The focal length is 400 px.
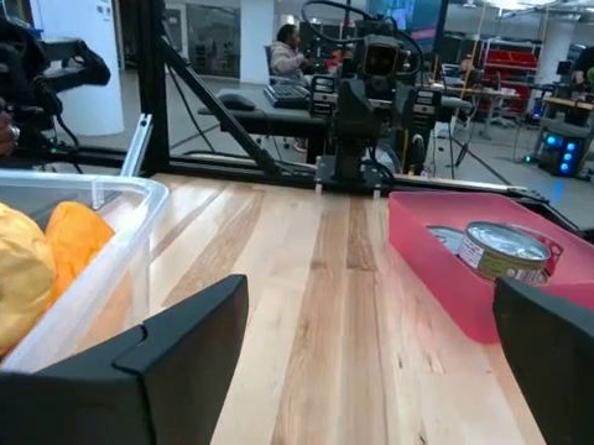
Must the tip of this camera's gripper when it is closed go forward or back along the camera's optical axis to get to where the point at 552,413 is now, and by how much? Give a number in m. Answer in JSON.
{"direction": "back", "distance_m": 0.030}

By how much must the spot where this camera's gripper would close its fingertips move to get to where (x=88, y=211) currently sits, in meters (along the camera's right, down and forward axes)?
(-0.143, -0.025, 0.141)

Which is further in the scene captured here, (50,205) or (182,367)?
(50,205)

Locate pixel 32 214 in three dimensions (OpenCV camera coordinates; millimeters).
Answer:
(-165, -5, 268)

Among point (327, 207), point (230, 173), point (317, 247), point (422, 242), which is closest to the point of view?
point (422, 242)

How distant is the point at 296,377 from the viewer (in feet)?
1.034

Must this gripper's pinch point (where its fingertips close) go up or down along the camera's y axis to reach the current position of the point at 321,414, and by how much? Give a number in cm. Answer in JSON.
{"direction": "down", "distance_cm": 11.7}

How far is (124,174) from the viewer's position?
0.686 meters

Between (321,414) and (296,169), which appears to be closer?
(321,414)

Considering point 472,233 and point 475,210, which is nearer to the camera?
point 472,233

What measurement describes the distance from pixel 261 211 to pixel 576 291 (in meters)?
0.427

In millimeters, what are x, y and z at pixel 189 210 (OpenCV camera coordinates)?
(-157, -17, 616)

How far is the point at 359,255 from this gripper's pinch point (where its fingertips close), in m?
0.415

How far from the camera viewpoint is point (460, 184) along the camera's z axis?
0.799 m

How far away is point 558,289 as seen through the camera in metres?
0.341

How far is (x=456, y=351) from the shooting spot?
1.155 ft

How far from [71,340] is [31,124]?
0.799m

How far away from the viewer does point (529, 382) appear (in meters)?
0.085

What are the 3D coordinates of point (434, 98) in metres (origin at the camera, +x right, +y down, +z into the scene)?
(0.196, -0.176, 0.555)

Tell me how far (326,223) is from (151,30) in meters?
0.430

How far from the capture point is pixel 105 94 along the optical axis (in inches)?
169.58

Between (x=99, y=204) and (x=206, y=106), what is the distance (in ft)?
1.668

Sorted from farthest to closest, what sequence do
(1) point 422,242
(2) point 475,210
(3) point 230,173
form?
(3) point 230,173
(2) point 475,210
(1) point 422,242

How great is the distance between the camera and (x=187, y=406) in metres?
0.075

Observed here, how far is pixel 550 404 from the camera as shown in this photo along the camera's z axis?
0.078 metres

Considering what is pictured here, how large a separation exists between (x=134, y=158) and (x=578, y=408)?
72.2 centimetres

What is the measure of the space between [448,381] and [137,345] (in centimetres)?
31.0
